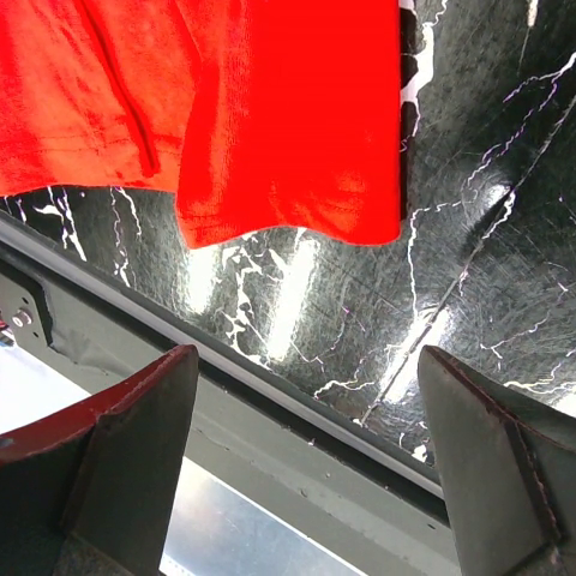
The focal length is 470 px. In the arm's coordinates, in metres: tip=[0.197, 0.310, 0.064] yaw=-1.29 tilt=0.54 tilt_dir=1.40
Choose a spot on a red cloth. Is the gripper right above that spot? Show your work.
Red cloth: pixel (252, 108)
Going straight down, the gripper lands at: (372, 269)
Error right in the picture ~ -0.037 m
Error up in the picture ~ 0.063 m
Picture right, in the arm's axes = (cos(yaw), sin(yaw)) = (cos(-1.29), sin(-1.29)) = (0.277, -0.961)
Picture up, in the arm's axes = (-sin(yaw), cos(yaw)) = (0.961, 0.277)
Move = error right * picture right + error up * picture up = -0.037 * (0.277, -0.961) + 0.063 * (0.961, 0.277) = (0.050, 0.053) m
Goal = tip + move = (0.197, 0.310) + (0.050, 0.053) = (0.247, 0.363) m
Length of the move = sqrt(0.050**2 + 0.053**2) = 0.073 m
Lined up (within 0.02 m)? 0.073 >= 0.02, so no
